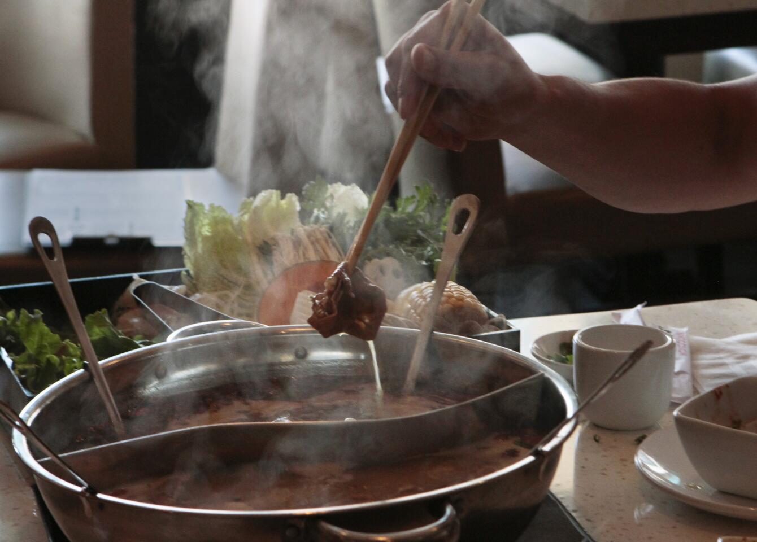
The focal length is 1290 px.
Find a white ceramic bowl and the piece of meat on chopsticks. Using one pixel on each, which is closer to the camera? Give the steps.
White ceramic bowl: at (552, 349), depth: about 105.8 cm
Piece of meat on chopsticks: at (348, 305), depth: about 86.9 cm
Depths: 86.9 < 105.8
Answer: piece of meat on chopsticks
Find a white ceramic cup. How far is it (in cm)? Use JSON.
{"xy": [630, 387], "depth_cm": 92.7}
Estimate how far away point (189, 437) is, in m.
0.790
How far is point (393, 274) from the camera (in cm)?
121.4
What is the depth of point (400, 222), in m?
1.298
